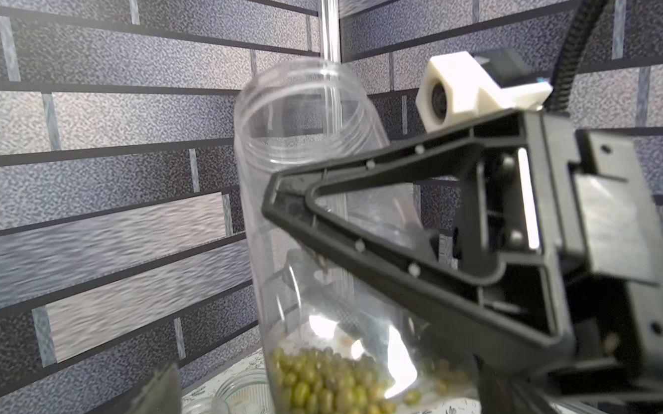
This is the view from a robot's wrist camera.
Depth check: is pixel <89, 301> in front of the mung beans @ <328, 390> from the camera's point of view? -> nope
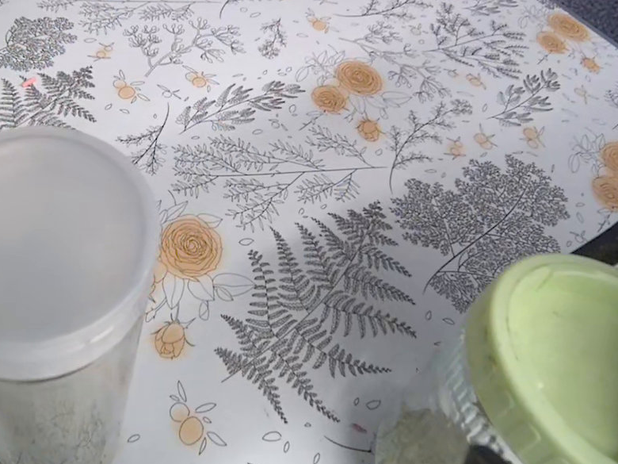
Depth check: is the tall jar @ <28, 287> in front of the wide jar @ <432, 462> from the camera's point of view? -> yep
